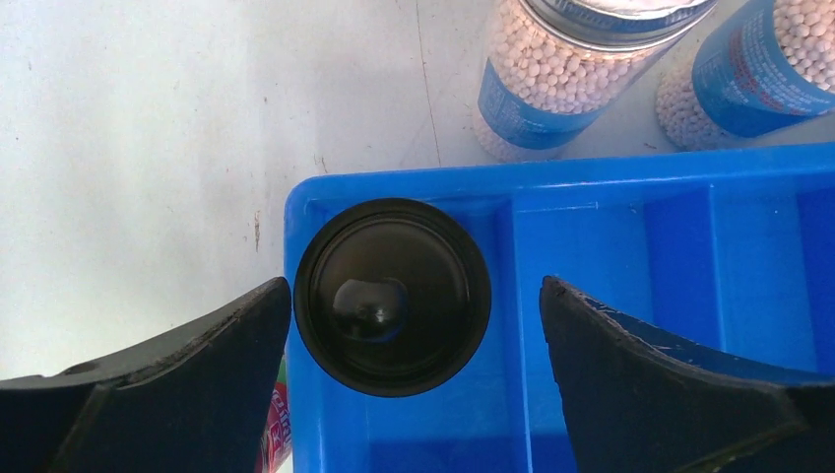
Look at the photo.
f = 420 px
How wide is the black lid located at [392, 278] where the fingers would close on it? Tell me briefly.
I'd put it at 6.0 cm.
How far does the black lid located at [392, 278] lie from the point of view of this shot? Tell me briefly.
Depth: 12.8 cm.
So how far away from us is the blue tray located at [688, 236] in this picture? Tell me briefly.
19.2 cm from the camera.
